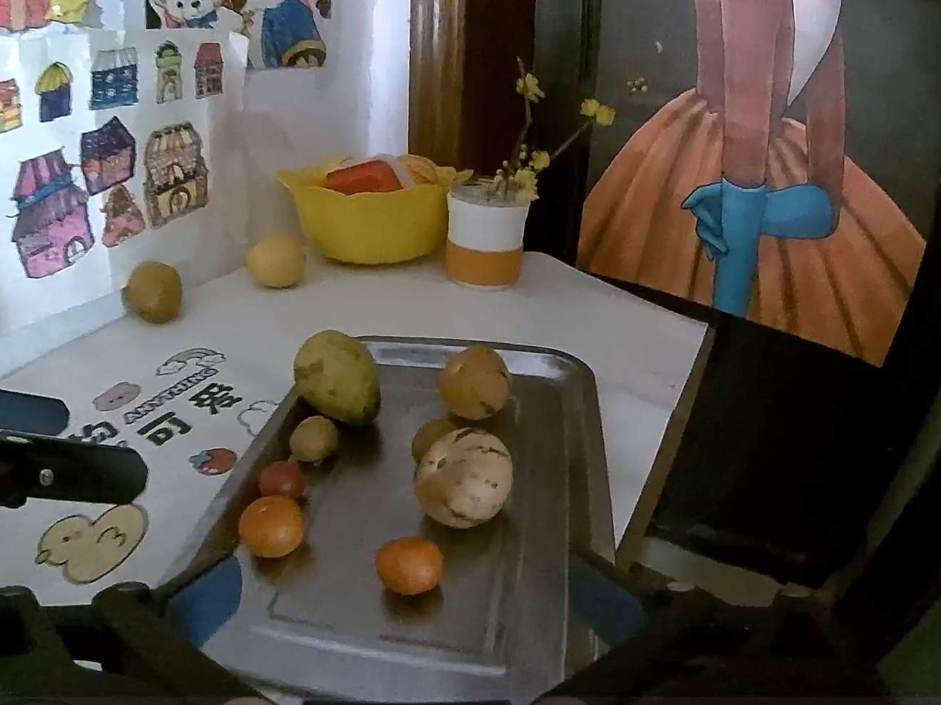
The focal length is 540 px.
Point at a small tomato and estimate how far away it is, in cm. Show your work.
Position in the image: (283, 480)
Edge pixels: (258, 480), (305, 480)
Apparent size = 305 - 258 = 47 px
Actual size ~ 2.6 cm
Distance from the camera = focal length * actual size / apparent size = 540 * 2.6 / 47 = 29.9 cm
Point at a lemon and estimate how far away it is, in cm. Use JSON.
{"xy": [275, 261], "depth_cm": 50.9}
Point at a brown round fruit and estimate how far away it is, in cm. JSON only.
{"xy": [152, 291], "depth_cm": 44.9}
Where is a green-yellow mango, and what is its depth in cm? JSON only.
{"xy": [337, 387], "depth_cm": 32.2}
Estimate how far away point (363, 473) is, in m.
0.31
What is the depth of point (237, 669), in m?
0.20
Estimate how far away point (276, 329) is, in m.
0.46
